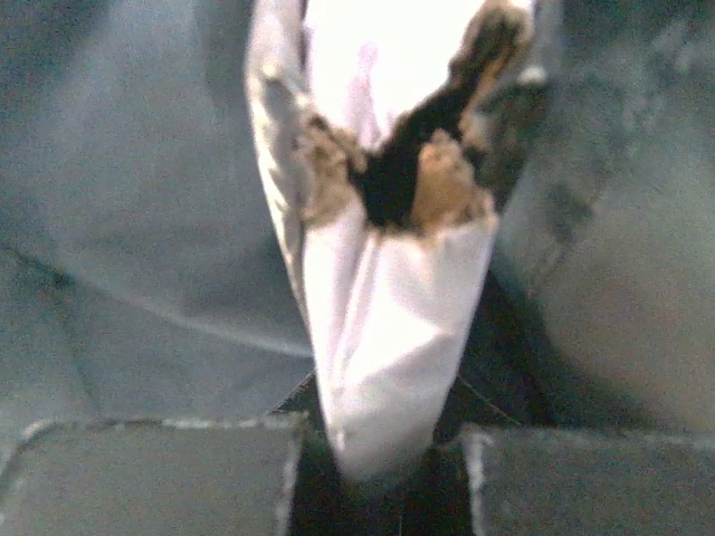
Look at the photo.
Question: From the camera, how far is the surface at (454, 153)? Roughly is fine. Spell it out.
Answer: two inches

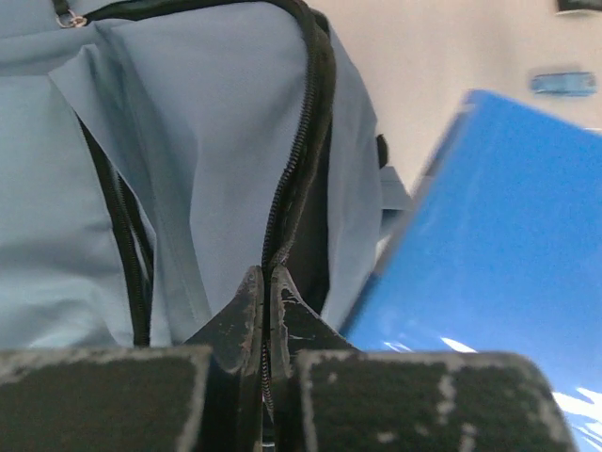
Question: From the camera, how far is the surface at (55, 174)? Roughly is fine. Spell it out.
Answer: eleven inches

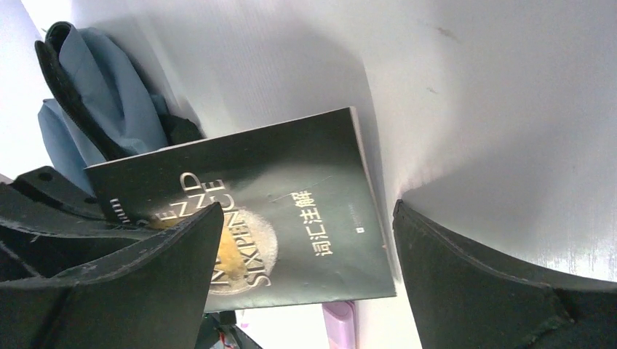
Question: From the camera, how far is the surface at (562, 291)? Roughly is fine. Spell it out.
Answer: two inches

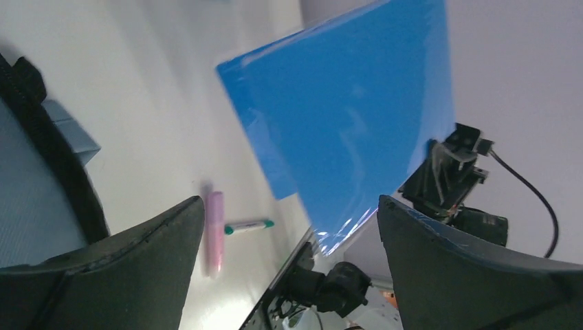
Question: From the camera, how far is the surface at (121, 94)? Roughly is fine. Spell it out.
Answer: eleven inches

